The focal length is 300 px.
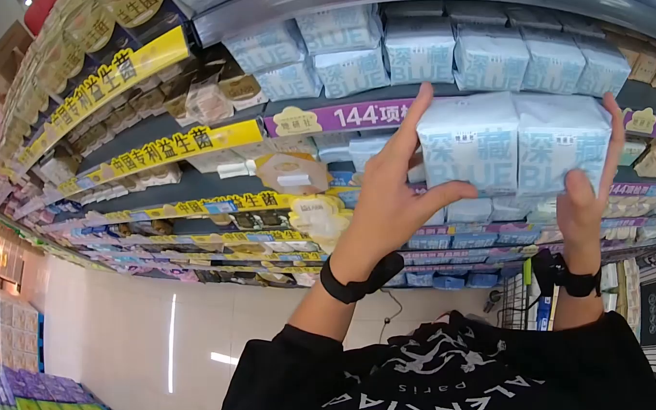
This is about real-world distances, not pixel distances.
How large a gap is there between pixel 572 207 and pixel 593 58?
0.829 ft

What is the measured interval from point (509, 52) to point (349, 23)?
0.194 metres

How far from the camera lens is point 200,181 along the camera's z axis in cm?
84.8

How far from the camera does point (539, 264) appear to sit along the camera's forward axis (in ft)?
0.989

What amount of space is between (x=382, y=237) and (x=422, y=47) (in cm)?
24.0

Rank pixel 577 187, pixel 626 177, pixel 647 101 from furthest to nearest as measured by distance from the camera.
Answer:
pixel 626 177 > pixel 647 101 > pixel 577 187

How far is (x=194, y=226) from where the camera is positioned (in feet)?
3.648

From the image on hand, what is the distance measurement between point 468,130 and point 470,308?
1.597 meters

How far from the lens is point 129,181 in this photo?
2.725 ft

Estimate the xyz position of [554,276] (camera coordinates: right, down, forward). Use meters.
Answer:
(0.291, 0.091, 0.295)

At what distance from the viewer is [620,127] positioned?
0.163 m

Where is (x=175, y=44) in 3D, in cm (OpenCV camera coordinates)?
(-18.7, -18.7, 27.9)

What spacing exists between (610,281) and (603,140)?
1.086 metres

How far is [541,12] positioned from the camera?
30.1cm

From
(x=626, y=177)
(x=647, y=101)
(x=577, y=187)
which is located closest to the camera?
(x=577, y=187)

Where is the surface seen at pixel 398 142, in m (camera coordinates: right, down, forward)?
(0.060, -0.054, 0.248)

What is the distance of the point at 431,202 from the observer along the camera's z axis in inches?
10.07

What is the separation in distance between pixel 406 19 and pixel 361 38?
11.1cm

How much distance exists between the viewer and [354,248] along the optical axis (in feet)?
1.005

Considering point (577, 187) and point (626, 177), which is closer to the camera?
point (577, 187)

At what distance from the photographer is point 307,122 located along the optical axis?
0.431 m

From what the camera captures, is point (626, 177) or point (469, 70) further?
point (626, 177)
